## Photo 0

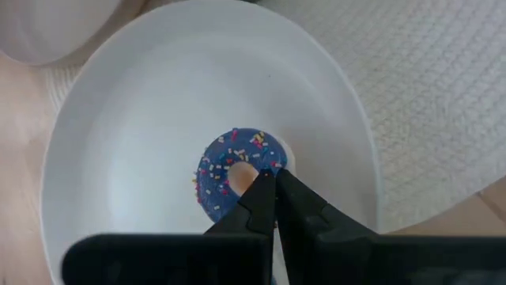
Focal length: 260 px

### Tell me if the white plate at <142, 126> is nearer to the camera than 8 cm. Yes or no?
No.

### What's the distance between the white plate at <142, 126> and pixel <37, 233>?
13.0 cm.

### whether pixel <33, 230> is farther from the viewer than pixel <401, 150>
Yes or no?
Yes.

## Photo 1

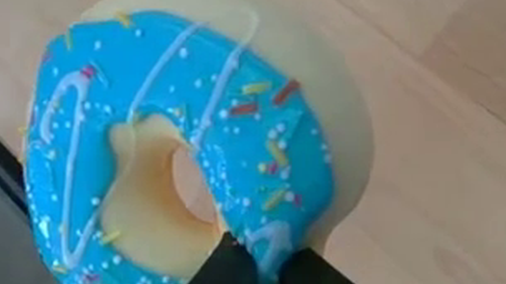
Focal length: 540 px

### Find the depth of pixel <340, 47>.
23.2 cm.

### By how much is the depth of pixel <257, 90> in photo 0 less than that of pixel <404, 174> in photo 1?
9.0 cm.

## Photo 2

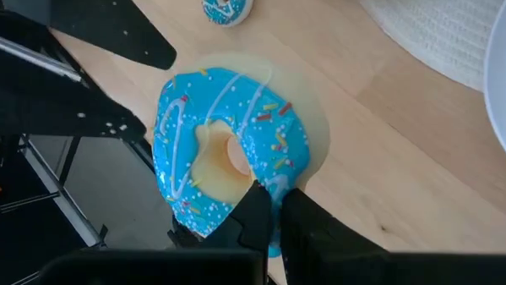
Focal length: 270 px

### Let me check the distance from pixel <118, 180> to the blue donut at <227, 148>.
181.9 cm.

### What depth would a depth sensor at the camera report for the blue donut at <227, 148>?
11.0 cm.

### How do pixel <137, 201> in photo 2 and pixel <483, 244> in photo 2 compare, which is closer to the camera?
Pixel <483, 244> in photo 2.

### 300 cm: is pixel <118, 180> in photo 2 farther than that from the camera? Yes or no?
No.

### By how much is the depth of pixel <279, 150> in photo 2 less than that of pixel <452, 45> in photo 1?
12.5 cm.

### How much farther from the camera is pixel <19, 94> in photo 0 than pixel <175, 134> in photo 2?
12.1 cm.

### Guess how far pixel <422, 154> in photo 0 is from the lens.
11.2 cm.

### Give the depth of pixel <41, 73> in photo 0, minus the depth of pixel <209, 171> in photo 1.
13.1 cm.

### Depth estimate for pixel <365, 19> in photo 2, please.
20.3 cm.

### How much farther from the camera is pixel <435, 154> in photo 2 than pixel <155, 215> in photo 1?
8.6 cm.

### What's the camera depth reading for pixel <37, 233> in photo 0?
19.8 cm.

